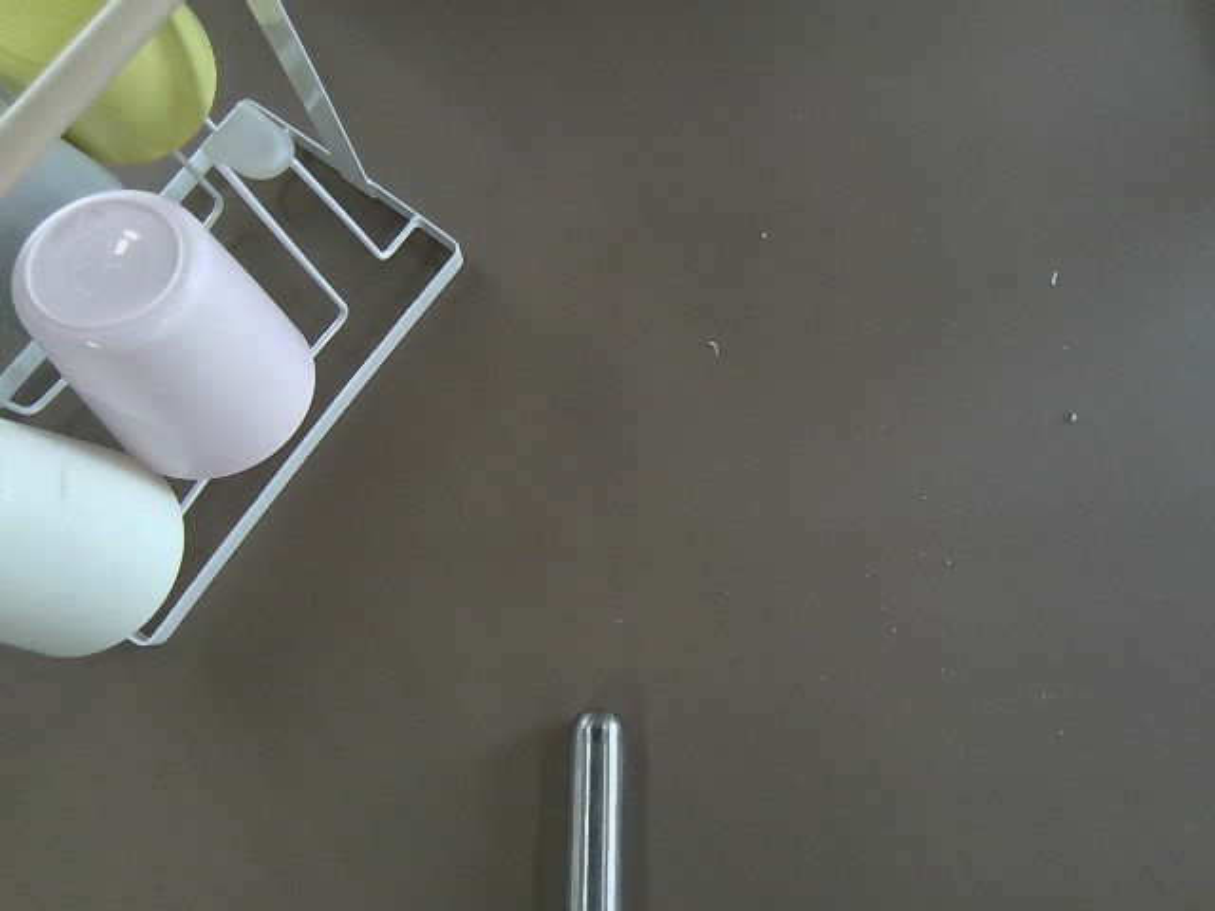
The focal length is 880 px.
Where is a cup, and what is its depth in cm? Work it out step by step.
Location: (162, 333)
Edges: (55, 212), (270, 455)
Span in the image = sqrt((270 - 55)^2 + (455 - 212)^2) = 324 px
Actual span: about 10.1 cm
Depth = focal length * actual span / span in the image = 880 * 10.1 / 324 = 27.4 cm
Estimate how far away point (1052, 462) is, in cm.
42.6
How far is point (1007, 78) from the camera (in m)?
0.462
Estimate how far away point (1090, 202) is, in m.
0.451
